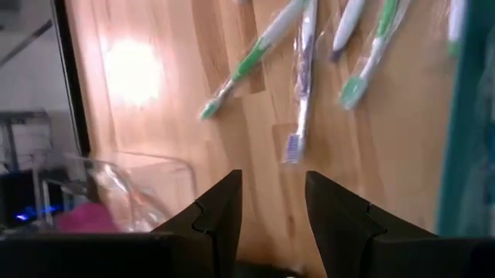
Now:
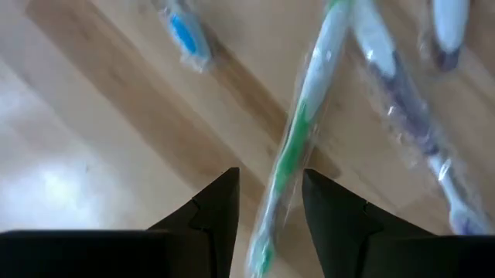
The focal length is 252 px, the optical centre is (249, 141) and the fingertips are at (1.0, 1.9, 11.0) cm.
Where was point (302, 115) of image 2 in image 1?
[259, 43]
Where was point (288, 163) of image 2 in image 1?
[243, 66]
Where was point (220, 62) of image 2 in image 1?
[245, 2]
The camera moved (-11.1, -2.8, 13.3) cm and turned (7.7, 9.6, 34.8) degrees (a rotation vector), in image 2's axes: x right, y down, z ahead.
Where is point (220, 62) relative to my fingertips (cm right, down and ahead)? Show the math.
Match in image 1: (245, 2)
Lens distortion: small
Corrected for the turn = (245, 2) rotated by (-7.7, -9.6, -34.8) degrees = (138, 75)
Shift in x = 138 − 220 = -82 px
Pixels from centre = 138 − 249 = -111 px
Depth = (focal length × move right − pixels from centre × move ahead) / shift = (252 × (-11.1) − (-111) × 13.3) / (-82) = (-2797.2 − (-1476.3)) / (-82) = -1320.9 / (-82) = 16.1 cm
Right of the camera = (x − centre x) × depth / focal length = (220 − 249) × 16.1 / 252 = -1.9 cm
Down from the camera = (y − centre y) × depth / focal length = (62 − 141) × 16.1 / 252 = -5.0 cm
From the fingertips = (right, down, depth) − fingertips = (-1.9, -5.0, 16.1) − (1.0, 1.9, 11.0) = (-2.9, -6.9, 5.1) cm
Between the fingers? no
